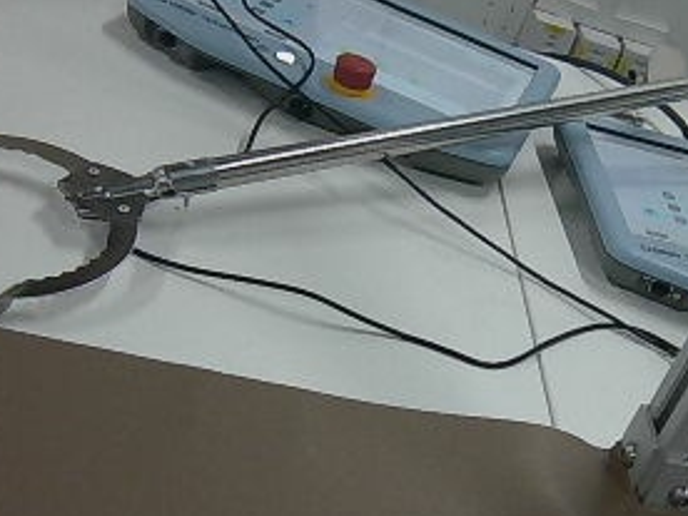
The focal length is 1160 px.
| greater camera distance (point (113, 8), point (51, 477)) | Point (113, 8). |
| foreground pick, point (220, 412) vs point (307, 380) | Point (220, 412). |
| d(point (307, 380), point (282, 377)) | 13 millimeters. |
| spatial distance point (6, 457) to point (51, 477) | 15 millimeters. |
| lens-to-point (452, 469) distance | 412 millimeters. |
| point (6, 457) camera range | 363 millimeters. |
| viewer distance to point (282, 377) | 601 millimeters. |
